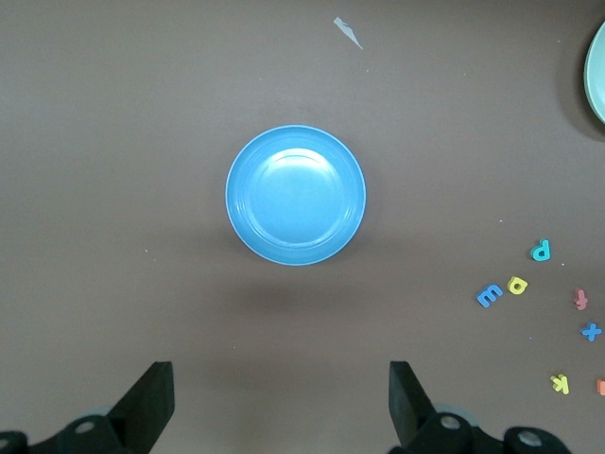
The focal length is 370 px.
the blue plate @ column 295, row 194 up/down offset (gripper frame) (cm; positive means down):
-8.3
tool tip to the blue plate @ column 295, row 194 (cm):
38.5
